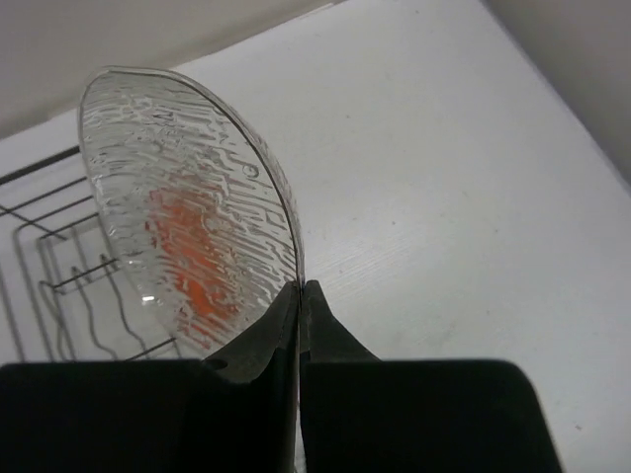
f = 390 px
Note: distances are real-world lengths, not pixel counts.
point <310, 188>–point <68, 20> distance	316 mm
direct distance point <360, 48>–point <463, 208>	263 mm
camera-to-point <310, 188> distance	480 mm
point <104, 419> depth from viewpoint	31 mm
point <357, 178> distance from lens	484 mm
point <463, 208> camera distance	475 mm
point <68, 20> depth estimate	416 mm
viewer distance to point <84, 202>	471 mm
